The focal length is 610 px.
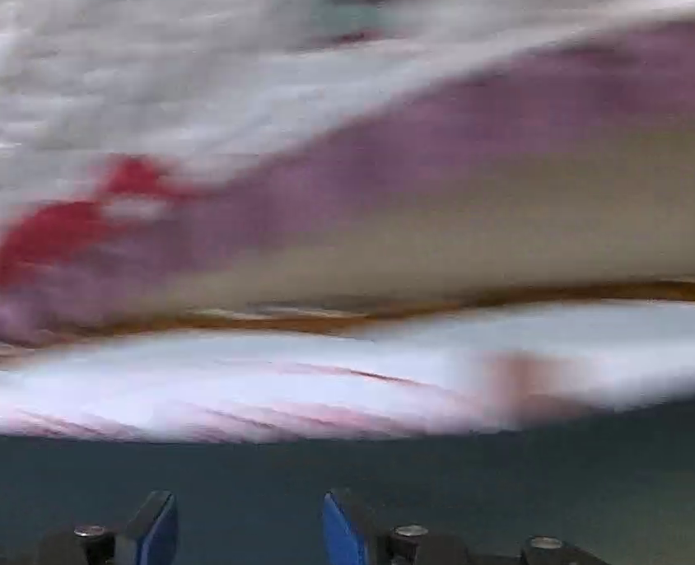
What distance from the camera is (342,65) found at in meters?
0.300

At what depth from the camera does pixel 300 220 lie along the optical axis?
0.356 meters

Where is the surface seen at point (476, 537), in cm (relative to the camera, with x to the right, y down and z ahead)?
(5.1, 9.4, 21.4)

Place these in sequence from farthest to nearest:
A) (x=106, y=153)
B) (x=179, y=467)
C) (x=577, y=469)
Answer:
(x=106, y=153) → (x=179, y=467) → (x=577, y=469)

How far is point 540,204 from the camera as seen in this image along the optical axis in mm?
332

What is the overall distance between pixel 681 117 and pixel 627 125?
1.32 inches

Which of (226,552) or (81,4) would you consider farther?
(81,4)

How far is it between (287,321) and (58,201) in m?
0.168

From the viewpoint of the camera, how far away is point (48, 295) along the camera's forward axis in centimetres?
40.4

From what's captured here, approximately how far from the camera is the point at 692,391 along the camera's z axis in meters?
0.247

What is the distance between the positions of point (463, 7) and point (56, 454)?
314mm

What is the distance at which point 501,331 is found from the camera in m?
0.308

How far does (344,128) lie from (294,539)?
0.204 meters

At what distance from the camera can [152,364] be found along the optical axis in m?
0.346

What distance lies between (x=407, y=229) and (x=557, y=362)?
117 millimetres

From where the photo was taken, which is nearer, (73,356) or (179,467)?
(179,467)

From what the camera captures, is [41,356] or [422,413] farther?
[41,356]

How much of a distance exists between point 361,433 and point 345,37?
0.630ft

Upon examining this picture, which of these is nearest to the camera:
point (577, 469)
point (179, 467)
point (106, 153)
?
point (577, 469)

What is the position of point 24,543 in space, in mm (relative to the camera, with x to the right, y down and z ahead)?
(-155, 125, 248)

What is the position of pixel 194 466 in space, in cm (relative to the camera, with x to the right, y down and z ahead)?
(-7.1, 8.6, 27.3)

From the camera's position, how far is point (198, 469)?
0.890 feet

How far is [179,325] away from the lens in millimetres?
373
